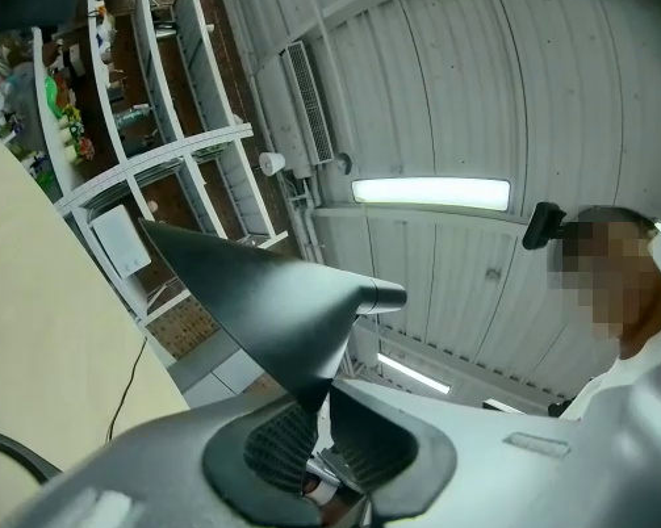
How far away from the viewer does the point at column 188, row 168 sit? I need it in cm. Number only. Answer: 116.1
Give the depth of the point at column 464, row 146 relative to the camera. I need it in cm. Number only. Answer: 128.1
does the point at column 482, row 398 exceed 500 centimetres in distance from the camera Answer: No.
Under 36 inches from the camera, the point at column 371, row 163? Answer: No.
